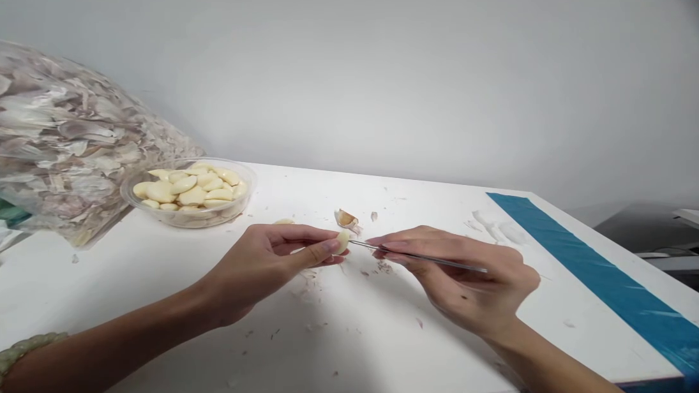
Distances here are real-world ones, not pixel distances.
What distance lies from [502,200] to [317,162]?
0.472 meters

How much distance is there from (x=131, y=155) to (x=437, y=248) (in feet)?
1.041

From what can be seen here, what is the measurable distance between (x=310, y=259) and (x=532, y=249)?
409 mm

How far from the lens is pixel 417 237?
14.4 cm

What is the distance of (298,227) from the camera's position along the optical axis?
0.163 metres

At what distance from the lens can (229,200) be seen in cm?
20.3

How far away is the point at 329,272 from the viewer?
235 mm

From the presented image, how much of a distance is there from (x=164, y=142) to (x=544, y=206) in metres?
0.795

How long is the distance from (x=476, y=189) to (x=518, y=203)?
93mm

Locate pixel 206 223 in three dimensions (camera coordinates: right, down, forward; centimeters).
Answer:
(-17.3, 4.4, 22.1)

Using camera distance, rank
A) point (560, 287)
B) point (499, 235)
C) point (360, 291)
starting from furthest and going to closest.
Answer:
1. point (499, 235)
2. point (560, 287)
3. point (360, 291)

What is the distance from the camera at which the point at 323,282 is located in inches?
8.77

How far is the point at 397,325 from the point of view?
0.699 feet

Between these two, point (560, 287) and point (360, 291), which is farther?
point (560, 287)

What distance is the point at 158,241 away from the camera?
0.643 ft

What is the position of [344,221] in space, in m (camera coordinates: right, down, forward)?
(-0.009, 0.048, 0.295)

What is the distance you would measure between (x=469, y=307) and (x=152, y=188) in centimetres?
29.9

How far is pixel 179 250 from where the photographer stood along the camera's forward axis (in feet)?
0.644

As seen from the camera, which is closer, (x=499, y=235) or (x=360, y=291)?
(x=360, y=291)

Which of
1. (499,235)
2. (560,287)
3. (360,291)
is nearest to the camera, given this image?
(360,291)

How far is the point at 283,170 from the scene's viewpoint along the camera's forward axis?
0.389 metres

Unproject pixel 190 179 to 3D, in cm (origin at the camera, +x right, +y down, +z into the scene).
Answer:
(-17.5, -2.5, 19.5)
